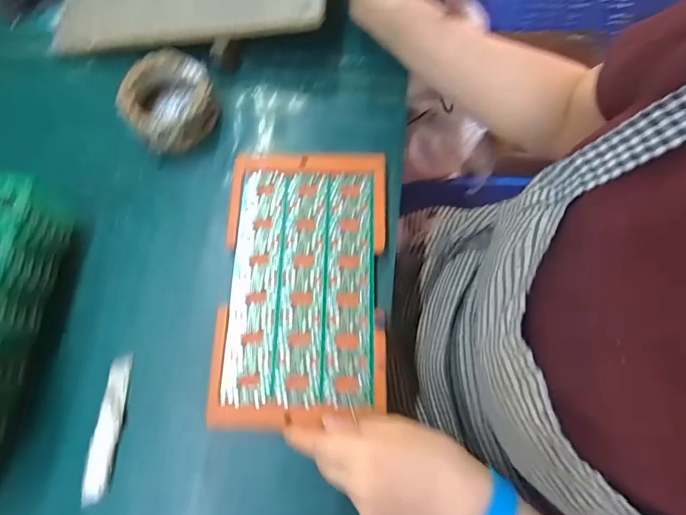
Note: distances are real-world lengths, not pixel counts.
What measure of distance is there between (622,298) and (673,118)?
0.096 m

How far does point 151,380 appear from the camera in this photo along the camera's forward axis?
390 millimetres

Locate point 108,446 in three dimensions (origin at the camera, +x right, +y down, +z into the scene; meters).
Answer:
(-0.186, 0.149, 0.332)

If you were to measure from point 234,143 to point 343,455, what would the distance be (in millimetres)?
301

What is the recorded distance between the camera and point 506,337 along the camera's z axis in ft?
0.816

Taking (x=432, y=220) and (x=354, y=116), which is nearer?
(x=354, y=116)

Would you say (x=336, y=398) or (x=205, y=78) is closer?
(x=336, y=398)

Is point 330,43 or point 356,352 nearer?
point 356,352

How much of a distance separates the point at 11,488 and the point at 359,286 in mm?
362

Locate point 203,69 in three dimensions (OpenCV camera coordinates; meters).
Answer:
(-0.134, -0.180, 0.406)

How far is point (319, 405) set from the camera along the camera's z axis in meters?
0.335

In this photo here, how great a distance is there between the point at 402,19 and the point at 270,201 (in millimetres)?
212

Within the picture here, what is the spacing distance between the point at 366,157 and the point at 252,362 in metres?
0.209

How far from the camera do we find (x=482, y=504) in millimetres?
277

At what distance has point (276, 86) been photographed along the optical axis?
1.453 feet

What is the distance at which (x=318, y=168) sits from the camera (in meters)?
0.400

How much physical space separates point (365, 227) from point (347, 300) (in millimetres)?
69

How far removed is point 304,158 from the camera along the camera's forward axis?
1.318 ft

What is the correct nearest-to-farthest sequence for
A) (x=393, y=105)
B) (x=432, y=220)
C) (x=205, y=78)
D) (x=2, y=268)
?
(x=2, y=268) → (x=205, y=78) → (x=393, y=105) → (x=432, y=220)

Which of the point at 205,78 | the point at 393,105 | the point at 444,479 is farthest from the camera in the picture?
the point at 393,105

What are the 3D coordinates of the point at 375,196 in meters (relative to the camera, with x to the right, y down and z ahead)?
(0.029, -0.055, 0.393)

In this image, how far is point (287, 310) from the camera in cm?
36.0

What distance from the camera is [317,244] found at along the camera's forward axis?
378 mm
